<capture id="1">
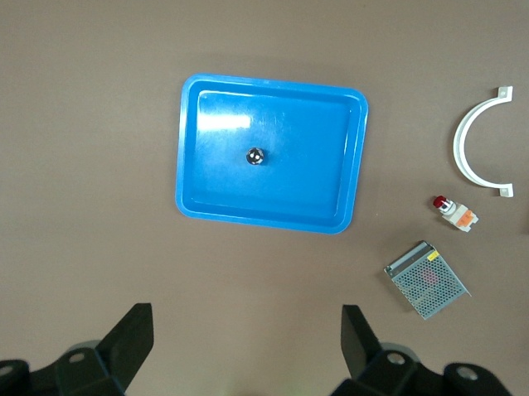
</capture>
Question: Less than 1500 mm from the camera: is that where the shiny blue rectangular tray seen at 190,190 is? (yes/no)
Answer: yes

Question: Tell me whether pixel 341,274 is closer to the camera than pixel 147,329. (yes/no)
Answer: no

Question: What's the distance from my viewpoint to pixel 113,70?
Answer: ~601 mm

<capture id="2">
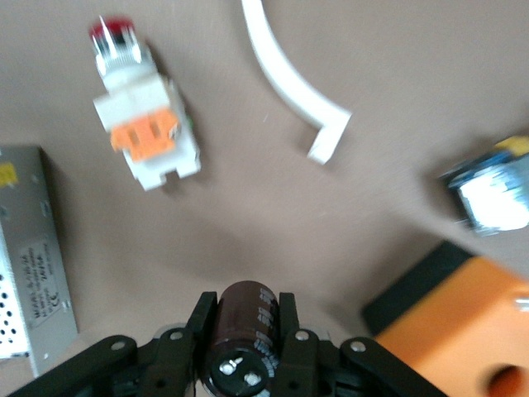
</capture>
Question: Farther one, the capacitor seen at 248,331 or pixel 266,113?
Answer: pixel 266,113

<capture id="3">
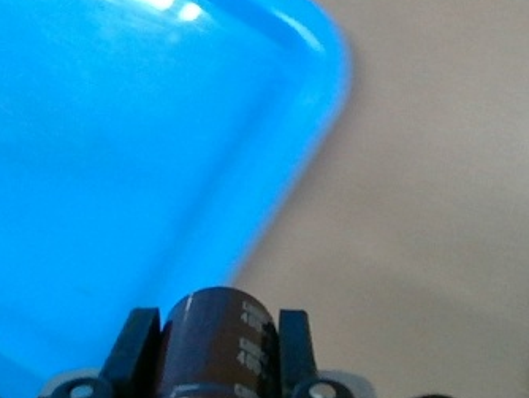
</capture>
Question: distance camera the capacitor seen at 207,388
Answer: ~114 mm

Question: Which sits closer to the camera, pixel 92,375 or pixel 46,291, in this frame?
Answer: pixel 92,375

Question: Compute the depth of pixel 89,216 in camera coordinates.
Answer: ~317 mm

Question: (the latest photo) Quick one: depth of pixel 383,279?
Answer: ~320 mm

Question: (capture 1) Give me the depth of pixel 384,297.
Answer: ~642 mm

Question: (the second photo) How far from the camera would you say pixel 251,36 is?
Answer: ~165 mm

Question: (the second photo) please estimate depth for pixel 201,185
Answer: ~189 mm

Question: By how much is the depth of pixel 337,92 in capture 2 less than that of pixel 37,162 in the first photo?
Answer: 457 mm

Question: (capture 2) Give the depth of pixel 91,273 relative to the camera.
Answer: ~200 mm

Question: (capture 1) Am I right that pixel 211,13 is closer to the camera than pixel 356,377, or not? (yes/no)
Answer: no

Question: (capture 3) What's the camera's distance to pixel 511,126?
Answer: ~302 mm

